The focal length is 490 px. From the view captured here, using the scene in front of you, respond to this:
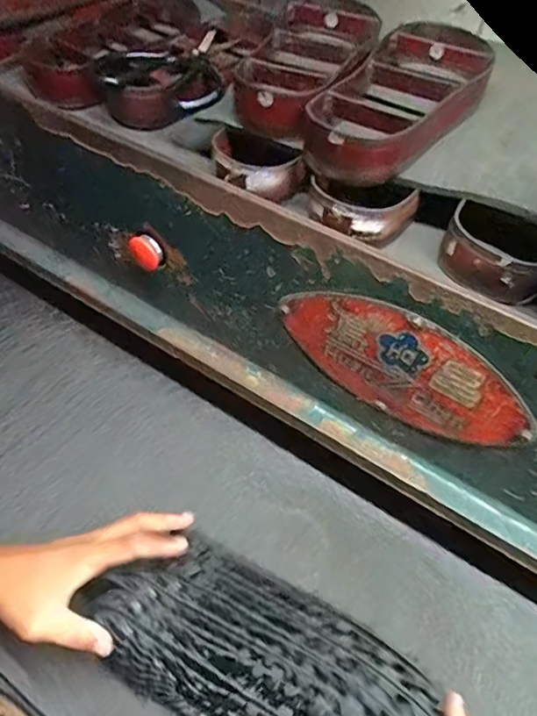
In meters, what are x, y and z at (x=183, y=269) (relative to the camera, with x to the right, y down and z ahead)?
(-0.090, -0.094, 0.524)

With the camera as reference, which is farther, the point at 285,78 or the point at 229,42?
the point at 229,42

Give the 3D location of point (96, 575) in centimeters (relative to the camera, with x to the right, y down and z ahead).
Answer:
(-14.4, 18.2, 41.3)

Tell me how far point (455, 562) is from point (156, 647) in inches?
12.88

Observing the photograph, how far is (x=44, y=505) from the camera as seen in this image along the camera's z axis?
1.792 feet

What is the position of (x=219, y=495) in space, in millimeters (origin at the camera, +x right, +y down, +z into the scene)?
(-56, 159, 572)

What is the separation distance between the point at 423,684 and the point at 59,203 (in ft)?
1.956

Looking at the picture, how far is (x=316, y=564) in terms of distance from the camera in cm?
53.7

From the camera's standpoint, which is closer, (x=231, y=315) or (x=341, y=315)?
(x=341, y=315)

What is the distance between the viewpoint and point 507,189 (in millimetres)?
386

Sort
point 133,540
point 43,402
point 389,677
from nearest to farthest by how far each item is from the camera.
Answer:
point 389,677 < point 133,540 < point 43,402

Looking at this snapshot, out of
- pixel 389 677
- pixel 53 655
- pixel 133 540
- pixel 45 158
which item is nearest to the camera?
pixel 389 677

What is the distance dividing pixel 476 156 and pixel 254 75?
205 millimetres

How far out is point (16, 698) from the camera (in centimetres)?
47.6

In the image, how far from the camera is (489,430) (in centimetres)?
41.8

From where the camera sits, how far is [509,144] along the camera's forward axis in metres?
0.429

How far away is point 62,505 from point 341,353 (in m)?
0.353

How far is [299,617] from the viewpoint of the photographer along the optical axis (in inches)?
16.42

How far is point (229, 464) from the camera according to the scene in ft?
1.951

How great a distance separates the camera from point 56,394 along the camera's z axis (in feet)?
2.089

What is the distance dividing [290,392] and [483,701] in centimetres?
34.4

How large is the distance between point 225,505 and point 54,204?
0.404m

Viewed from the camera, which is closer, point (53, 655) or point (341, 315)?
point (341, 315)
